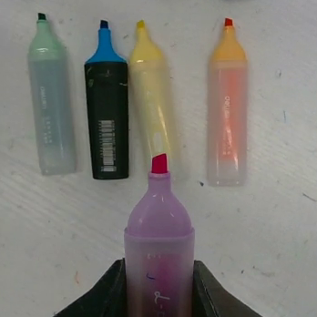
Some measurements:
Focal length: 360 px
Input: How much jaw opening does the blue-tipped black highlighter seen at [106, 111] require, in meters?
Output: 0.026 m or so.
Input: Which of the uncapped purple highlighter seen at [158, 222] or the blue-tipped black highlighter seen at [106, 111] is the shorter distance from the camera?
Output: Closer: the uncapped purple highlighter
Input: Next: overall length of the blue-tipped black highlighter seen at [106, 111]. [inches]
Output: around 3.9 in
